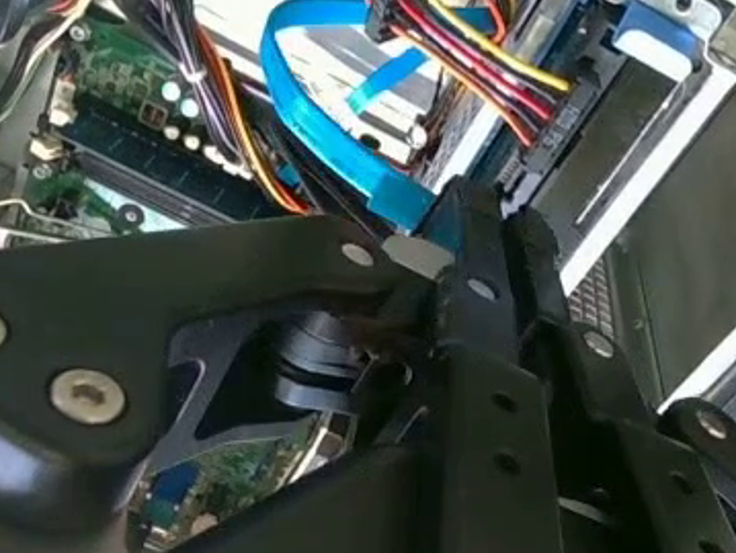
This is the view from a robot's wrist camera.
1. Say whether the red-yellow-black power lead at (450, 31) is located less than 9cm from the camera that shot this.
Nope.
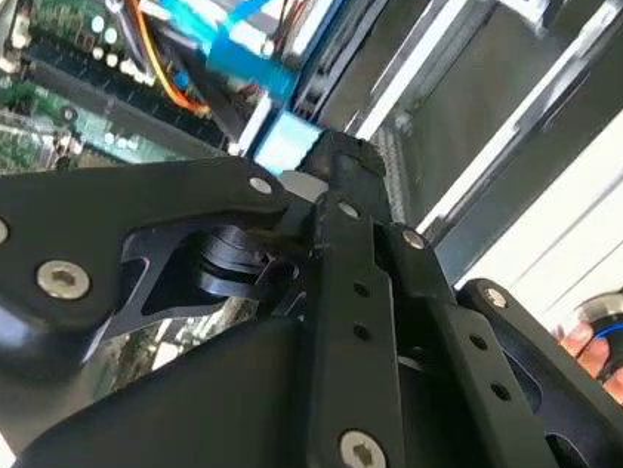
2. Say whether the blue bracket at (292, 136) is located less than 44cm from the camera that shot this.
Yep.
